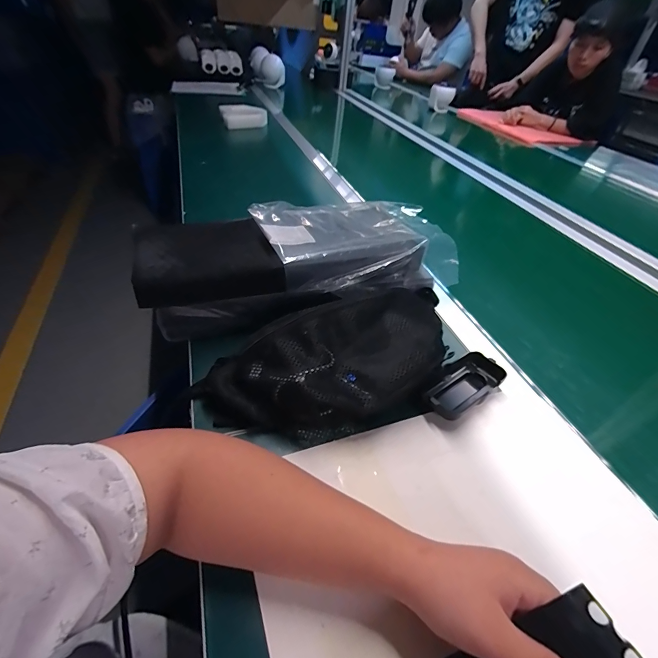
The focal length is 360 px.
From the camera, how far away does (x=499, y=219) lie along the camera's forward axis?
1.99 m

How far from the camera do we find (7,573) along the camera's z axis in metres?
0.16

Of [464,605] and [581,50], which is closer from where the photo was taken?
[464,605]

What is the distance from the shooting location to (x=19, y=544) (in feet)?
0.55

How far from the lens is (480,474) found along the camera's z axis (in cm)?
34.4

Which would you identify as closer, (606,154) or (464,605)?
(464,605)

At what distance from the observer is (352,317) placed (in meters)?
0.39

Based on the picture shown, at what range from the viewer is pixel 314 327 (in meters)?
0.38

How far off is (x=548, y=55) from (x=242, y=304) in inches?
85.73

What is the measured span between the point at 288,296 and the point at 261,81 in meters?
1.69

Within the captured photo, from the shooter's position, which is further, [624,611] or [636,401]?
[636,401]

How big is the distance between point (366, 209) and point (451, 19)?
230.0 cm

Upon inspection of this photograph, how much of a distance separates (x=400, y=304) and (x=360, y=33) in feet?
8.70

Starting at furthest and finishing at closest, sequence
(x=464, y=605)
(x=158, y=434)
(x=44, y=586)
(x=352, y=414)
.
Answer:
(x=352, y=414)
(x=158, y=434)
(x=464, y=605)
(x=44, y=586)

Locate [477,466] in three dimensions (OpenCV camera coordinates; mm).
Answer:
(145, 134, 349)

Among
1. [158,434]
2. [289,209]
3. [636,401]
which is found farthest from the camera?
[636,401]

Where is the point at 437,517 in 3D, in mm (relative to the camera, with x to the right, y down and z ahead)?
(95, 165, 313)

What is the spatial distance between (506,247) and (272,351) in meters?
1.94

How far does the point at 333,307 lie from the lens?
0.39m

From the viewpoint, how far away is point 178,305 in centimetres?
41.2

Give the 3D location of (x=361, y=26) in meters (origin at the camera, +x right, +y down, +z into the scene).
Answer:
(0.209, -1.932, 2.279)

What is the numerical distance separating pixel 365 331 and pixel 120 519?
0.27 meters

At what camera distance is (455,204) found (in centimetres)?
214.2
